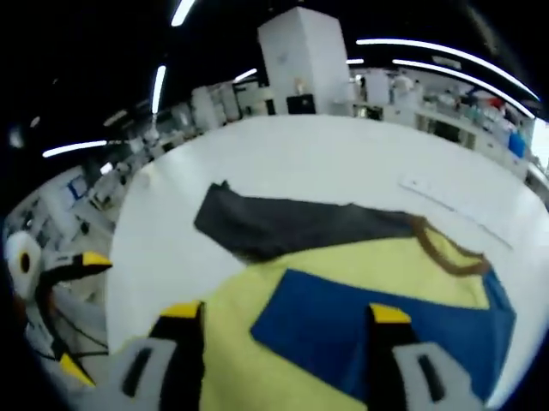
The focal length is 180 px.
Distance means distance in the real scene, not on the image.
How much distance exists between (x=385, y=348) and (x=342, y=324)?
0.282 ft

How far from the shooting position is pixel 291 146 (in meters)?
0.54

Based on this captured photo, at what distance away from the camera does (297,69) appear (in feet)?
6.22

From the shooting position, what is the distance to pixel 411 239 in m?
0.19

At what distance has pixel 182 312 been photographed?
8.4cm

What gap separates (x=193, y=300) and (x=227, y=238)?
10.5 centimetres

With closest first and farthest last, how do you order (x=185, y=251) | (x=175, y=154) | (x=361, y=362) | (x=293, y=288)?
(x=361, y=362)
(x=293, y=288)
(x=185, y=251)
(x=175, y=154)

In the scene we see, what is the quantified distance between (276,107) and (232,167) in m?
2.78

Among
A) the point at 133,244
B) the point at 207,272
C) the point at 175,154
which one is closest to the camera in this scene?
the point at 207,272

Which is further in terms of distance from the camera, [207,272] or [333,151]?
[333,151]

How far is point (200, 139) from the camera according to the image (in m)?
1.20

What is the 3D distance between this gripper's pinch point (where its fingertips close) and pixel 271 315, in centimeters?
5.1

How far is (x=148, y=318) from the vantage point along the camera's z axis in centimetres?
16.5

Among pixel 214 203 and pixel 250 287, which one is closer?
pixel 250 287

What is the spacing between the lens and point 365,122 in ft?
2.42

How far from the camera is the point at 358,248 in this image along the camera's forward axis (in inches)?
7.81

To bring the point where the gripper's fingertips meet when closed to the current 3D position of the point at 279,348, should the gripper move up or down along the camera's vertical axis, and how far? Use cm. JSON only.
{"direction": "down", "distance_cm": 5.7}

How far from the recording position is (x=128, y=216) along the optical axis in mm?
422

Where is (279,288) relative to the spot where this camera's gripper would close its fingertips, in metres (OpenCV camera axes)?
(-0.013, 0.014, 0.054)

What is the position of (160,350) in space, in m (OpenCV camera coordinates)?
(-0.052, 0.055, 0.049)

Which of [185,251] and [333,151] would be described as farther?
[333,151]

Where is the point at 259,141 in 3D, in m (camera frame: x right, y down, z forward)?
(-0.087, -0.322, 0.664)

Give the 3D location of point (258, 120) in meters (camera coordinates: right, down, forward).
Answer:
(-0.181, -0.816, 1.266)

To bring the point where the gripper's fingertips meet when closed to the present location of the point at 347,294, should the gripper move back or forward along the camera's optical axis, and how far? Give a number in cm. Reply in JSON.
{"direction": "forward", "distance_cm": 3.2}

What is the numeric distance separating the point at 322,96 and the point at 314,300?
2714 millimetres

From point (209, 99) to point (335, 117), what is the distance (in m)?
5.23

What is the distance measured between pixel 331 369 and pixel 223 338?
0.11m
